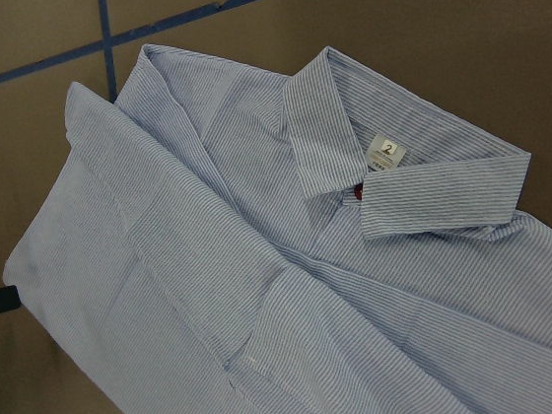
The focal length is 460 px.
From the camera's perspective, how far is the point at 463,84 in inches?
12.25

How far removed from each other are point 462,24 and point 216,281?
0.277 m

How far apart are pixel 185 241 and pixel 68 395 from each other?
22.2 centimetres

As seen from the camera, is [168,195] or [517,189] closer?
[517,189]

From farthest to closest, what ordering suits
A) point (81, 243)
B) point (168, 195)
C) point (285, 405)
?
point (81, 243), point (168, 195), point (285, 405)

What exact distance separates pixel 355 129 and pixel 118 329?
11.32 inches

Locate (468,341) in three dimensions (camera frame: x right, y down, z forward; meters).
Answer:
(0.134, 0.093, 0.314)

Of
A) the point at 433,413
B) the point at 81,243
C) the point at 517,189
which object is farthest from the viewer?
the point at 81,243

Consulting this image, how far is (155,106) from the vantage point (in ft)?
1.350

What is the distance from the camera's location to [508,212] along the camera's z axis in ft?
0.949

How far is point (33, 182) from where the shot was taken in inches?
19.19

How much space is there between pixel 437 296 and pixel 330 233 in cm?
9.0

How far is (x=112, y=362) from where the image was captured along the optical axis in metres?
0.439

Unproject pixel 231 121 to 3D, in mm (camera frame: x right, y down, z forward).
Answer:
(-37, -70, 372)

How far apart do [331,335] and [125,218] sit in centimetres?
22.3

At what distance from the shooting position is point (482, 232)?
299 millimetres

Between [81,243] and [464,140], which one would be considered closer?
[464,140]

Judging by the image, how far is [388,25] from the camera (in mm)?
329

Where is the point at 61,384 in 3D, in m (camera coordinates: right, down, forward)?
(-0.223, 0.185, 0.481)

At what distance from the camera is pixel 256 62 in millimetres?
372

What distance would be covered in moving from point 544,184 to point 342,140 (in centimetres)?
14.1

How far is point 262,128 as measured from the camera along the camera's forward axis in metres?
0.366

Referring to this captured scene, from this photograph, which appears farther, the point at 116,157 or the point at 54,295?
the point at 54,295
